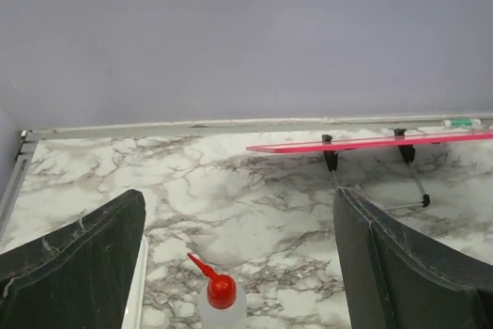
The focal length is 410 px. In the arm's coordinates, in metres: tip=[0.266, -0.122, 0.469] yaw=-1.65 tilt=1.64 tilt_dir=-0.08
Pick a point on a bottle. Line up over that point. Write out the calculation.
Bottle: pixel (223, 296)
Where the gripper would land: below the image
Error right in the image ≈ -0.016 m
Error up in the image ≈ 0.103 m
Image right, in the arm's axes = (cos(yaw), sin(yaw)) = (cos(-1.65), sin(-1.65)) = (-0.079, -0.997)
Image up, in the arm's axes = (-sin(yaw), cos(yaw)) = (0.997, -0.079)
Move = error right * image right + error up * image up = -0.016 * (-0.079, -0.997) + 0.103 * (0.997, -0.079) = (0.104, 0.008) m
Goal = tip + move = (0.266, -0.122) + (0.104, 0.008) = (0.370, -0.114) m
Distance to move = sqrt(0.104^2 + 0.008^2) = 0.104 m
Already lined up (within 0.02 m)? 0.104 >= 0.02, so no
